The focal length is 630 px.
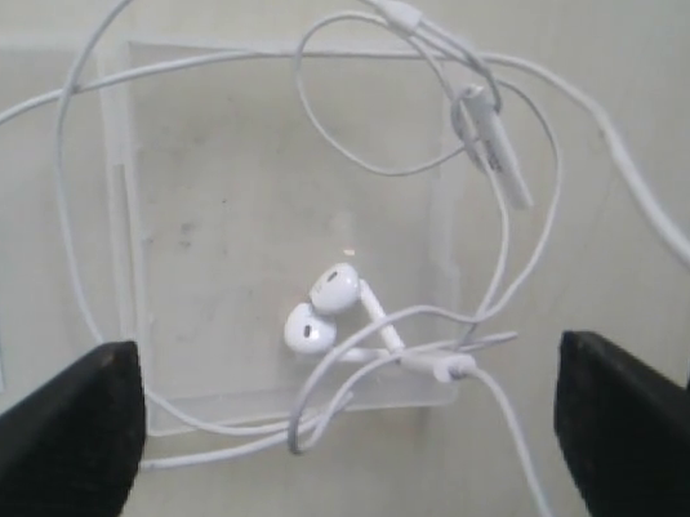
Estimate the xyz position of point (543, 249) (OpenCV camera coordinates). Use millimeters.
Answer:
(65, -3, 209)

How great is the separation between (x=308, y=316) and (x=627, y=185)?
0.369ft

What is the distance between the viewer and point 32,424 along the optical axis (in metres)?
0.088

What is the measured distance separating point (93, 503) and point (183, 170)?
0.322ft

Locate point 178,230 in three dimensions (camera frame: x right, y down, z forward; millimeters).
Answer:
(-48, -8, 182)

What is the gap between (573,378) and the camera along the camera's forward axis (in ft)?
0.373

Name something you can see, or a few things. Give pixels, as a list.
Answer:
- white earphone cable [63,191]
- inline remote [493,147]
- clear case [254,191]

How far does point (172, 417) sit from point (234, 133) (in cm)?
8.9

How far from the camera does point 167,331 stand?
0.191 metres

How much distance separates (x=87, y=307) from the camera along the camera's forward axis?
0.602 feet

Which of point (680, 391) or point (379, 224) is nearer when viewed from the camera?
point (680, 391)

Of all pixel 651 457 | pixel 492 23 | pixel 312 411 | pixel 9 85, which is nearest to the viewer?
pixel 651 457

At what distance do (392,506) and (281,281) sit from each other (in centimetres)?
9.3

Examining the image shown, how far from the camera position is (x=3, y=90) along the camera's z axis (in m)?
0.161

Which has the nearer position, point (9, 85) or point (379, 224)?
point (9, 85)

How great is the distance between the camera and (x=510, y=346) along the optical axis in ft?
0.717

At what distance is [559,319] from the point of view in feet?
0.718

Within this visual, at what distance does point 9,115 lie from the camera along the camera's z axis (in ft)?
0.537
